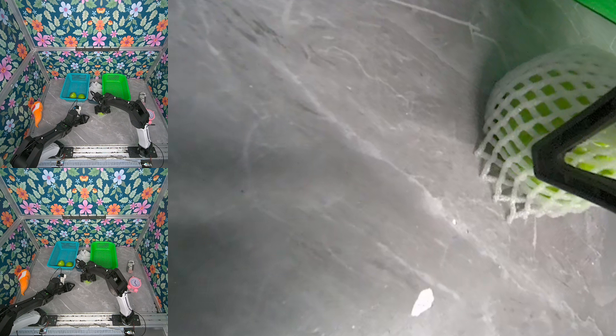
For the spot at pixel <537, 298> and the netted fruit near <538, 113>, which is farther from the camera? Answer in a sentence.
Between the spot at pixel <537, 298> and the netted fruit near <538, 113>, the more distant from the lens is the spot at pixel <537, 298>.
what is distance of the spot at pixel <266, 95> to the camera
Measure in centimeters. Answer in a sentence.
The spot at pixel <266, 95> sits 14.5 cm from the camera.
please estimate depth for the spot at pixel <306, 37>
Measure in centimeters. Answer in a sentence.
The distance from the camera to the spot at pixel <306, 37> is 15.5 cm.
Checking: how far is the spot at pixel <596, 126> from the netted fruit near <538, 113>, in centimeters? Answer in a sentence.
The netted fruit near <538, 113> lies at a distance from the spot at pixel <596, 126> of about 4.3 cm.
